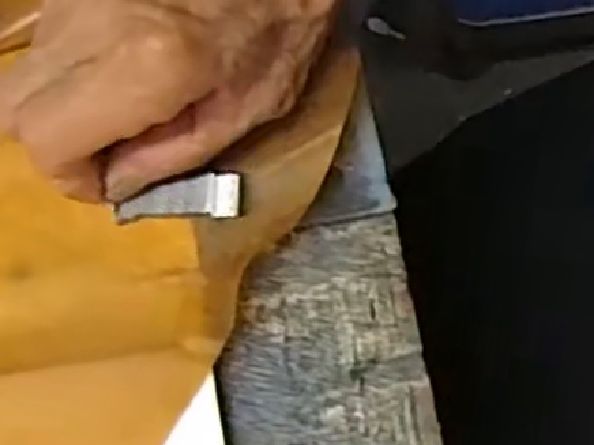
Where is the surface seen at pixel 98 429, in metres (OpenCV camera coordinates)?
(-0.054, 0.057, 0.275)

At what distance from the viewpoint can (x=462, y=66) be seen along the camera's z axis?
1049mm

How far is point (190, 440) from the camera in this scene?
0.27 metres

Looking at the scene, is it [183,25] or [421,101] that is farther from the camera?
[421,101]

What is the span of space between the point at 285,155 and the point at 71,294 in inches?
2.95

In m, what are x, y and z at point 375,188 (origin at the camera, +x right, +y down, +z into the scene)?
(0.024, -0.010, 0.297)

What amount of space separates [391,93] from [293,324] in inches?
30.86

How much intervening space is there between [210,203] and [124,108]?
54 millimetres

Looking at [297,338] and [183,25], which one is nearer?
[183,25]

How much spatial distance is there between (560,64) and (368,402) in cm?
84.6

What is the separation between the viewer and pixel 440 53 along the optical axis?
104.1 centimetres

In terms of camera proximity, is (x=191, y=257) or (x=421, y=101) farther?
(x=421, y=101)

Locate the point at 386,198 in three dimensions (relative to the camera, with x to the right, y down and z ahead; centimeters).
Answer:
(2.7, -0.7, 29.5)

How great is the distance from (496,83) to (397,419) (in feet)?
2.69

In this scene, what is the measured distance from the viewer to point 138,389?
0.911ft

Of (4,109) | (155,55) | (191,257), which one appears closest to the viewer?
(155,55)

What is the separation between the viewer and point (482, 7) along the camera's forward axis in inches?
36.68

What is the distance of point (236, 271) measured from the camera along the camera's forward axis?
0.29m

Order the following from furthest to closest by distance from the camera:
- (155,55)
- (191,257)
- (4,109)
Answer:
(191,257), (4,109), (155,55)

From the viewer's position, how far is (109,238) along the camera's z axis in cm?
30.3

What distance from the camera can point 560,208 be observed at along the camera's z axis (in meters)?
0.45

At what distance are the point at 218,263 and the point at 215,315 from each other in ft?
0.05

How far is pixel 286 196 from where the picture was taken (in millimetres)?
287
